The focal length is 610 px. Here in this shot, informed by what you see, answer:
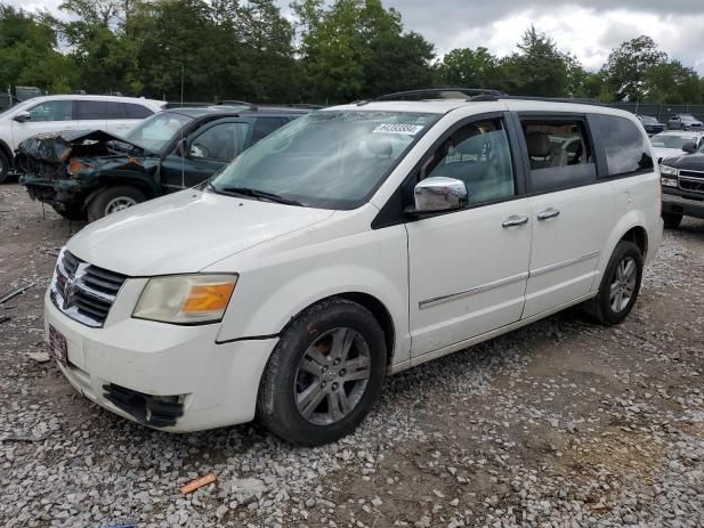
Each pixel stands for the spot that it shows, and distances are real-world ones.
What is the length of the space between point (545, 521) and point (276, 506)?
1198 mm

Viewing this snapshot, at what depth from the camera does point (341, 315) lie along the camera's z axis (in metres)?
3.02

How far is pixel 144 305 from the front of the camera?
2738mm

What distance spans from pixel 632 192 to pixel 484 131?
180cm

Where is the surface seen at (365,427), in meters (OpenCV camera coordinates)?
(0.08, 0.91, 3.40)

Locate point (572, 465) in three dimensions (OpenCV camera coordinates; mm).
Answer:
(1129, 1036, 3137)

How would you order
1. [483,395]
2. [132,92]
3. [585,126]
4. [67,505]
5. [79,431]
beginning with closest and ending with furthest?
1. [67,505]
2. [79,431]
3. [483,395]
4. [585,126]
5. [132,92]

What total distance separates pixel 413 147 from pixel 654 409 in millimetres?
2214

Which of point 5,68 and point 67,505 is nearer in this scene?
point 67,505

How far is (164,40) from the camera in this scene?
173ft

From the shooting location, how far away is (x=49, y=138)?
291 inches

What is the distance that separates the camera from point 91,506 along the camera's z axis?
267 centimetres

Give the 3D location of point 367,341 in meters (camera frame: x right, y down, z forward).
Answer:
(0.08, 0.40, 3.20)

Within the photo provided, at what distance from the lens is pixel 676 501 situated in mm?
2879

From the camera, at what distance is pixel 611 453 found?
327 centimetres

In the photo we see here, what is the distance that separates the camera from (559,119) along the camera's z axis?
14.5 ft

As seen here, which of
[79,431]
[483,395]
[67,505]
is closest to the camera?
[67,505]

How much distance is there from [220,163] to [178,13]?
168 ft

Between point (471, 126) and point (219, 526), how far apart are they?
262 cm

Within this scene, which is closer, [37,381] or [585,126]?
[37,381]

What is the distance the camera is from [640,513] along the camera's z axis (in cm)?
278

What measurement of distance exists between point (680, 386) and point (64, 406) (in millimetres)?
3922

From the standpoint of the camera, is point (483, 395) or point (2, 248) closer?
point (483, 395)
